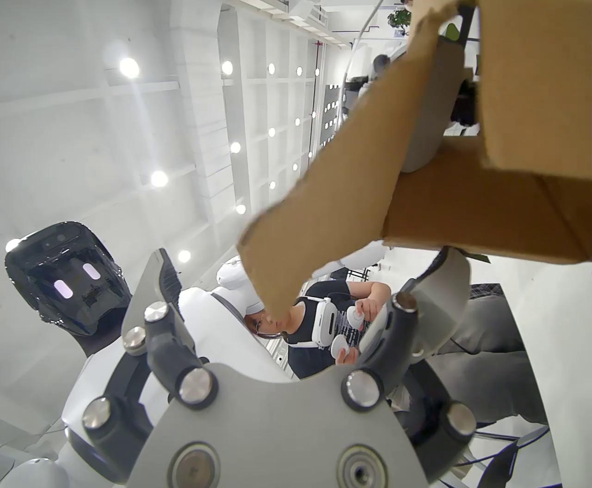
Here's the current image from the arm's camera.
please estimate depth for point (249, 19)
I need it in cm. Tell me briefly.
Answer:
Seen from the camera, point (249, 19) lies at a depth of 400.8 cm.
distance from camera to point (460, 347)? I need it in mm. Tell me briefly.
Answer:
Relative to the camera, point (460, 347) sits at a depth of 573 mm.
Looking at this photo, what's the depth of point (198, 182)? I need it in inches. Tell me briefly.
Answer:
In camera coordinates, point (198, 182) has a depth of 171.7 in.
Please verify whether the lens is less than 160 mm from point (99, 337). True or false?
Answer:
false
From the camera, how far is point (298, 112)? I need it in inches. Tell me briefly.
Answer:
From where the picture was taken, point (298, 112) is about 236.1 in away.
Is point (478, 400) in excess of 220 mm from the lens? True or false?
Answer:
true
